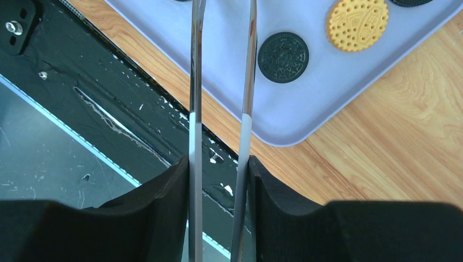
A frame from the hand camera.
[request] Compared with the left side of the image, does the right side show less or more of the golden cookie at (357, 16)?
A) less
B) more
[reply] B
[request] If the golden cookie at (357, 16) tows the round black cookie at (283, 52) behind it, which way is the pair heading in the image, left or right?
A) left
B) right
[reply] B
